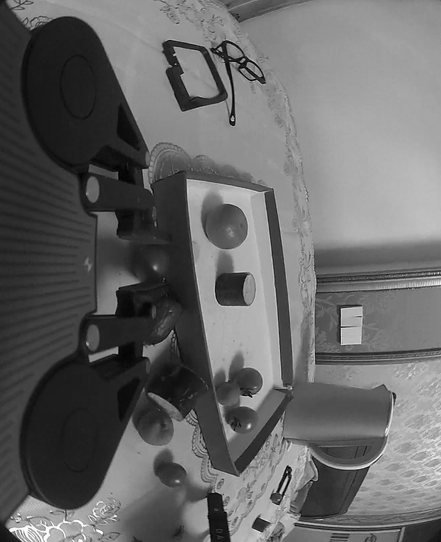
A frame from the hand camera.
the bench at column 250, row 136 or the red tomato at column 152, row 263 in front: The red tomato.
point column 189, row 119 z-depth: 227 millimetres.
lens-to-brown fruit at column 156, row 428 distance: 144 millimetres.
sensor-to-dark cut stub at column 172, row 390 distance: 159 millimetres.
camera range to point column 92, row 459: 48 millimetres.
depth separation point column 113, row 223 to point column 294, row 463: 385 millimetres.
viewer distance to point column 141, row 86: 168 millimetres.
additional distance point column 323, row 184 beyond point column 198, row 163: 637 millimetres.
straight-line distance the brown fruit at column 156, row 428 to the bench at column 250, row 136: 391 millimetres.
